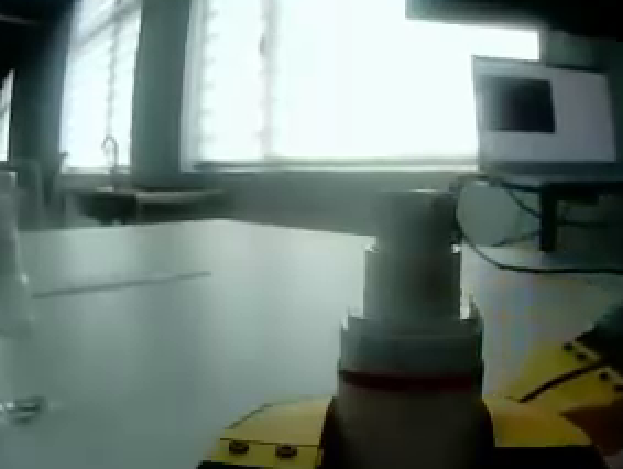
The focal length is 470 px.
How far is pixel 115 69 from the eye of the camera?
3047 millimetres

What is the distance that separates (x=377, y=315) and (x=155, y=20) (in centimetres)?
296.5

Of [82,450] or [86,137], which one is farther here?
[86,137]

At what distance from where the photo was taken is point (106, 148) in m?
3.096

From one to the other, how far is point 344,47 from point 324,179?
49.1cm

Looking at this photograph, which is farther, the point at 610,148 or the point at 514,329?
the point at 610,148

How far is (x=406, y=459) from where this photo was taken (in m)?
0.084

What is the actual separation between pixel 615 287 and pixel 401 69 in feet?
3.864

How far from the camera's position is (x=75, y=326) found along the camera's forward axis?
0.354 meters

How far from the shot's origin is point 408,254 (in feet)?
0.273

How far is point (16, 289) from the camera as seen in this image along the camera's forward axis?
19.8 centimetres

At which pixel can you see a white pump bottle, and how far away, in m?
[410,452], 0.083 m

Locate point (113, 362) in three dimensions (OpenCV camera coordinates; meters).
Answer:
(-0.135, 0.086, 0.287)

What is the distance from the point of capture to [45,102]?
406.4cm

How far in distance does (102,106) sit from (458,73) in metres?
2.808

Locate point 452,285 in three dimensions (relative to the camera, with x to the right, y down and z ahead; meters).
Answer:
(0.026, 0.010, 0.084)

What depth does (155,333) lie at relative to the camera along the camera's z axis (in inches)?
13.85

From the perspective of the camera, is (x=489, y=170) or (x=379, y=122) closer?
(x=489, y=170)

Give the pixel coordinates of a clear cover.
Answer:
(7, 329)
